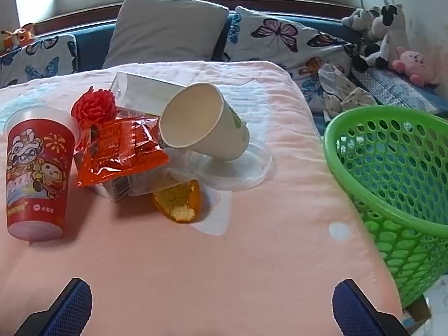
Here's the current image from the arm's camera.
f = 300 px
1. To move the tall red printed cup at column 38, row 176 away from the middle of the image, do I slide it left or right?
left
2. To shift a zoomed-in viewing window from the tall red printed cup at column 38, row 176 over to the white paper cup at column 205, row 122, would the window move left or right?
right
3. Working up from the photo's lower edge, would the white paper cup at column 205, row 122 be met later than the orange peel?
yes
